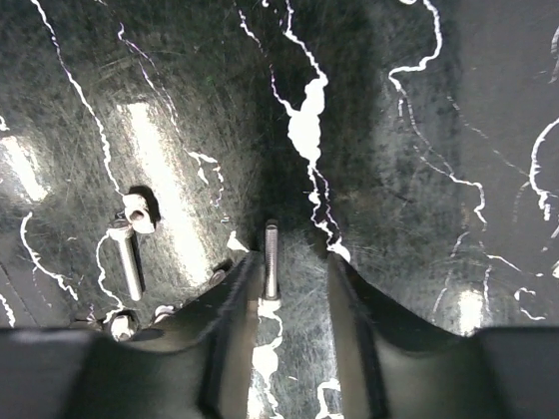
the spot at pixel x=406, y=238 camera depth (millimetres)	150
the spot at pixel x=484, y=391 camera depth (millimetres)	30
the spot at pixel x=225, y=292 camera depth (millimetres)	104
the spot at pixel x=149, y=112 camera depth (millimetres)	128
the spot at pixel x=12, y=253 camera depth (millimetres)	152
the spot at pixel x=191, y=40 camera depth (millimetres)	119
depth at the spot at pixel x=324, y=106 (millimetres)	127
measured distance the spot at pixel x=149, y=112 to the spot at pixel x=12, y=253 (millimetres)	80
